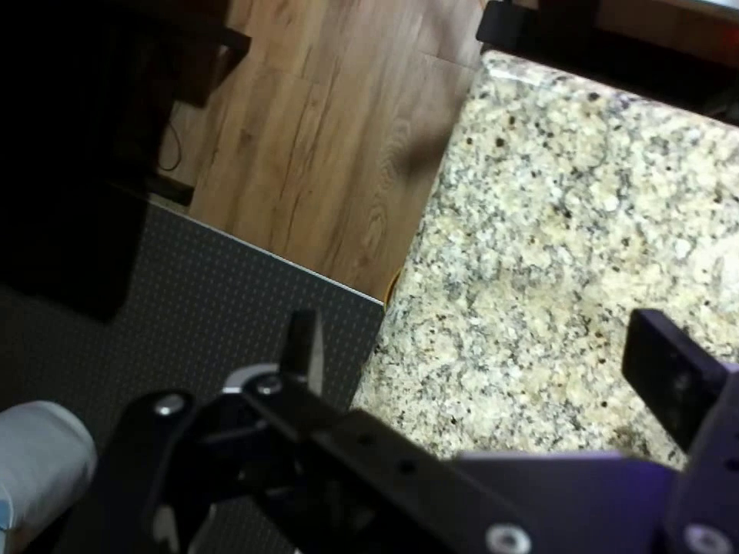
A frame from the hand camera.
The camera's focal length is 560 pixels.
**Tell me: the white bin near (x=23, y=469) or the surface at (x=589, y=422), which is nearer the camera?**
the surface at (x=589, y=422)

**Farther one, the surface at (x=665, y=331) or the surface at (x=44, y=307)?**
the surface at (x=44, y=307)

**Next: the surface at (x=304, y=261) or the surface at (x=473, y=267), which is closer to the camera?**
the surface at (x=473, y=267)

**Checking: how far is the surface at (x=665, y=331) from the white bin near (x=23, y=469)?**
around 1.8 meters

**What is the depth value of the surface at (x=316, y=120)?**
around 1.4 meters

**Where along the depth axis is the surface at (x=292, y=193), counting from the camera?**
around 1.4 meters

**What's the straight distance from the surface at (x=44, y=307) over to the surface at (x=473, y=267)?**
around 1.7 meters

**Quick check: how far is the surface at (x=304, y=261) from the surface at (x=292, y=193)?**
around 0.2 meters

